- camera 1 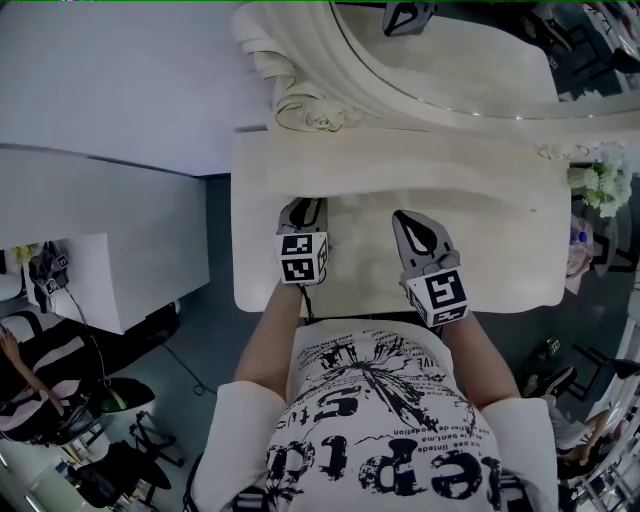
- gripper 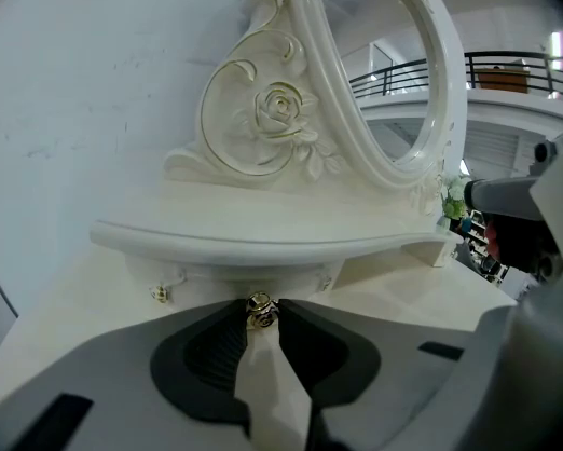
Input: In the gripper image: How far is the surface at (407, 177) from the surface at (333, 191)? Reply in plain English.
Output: The direct distance between the surface at (407, 177) and the surface at (333, 191) works out to 0.200 meters.
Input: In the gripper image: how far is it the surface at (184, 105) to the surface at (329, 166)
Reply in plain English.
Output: The real-world distance between the surface at (184, 105) and the surface at (329, 166) is approximately 0.215 meters.
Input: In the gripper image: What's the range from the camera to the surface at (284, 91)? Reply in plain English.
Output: The estimated depth of the surface at (284, 91) from the camera is 0.147 meters.
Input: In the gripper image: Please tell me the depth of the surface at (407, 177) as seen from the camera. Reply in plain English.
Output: The distance from the camera to the surface at (407, 177) is 0.301 meters.
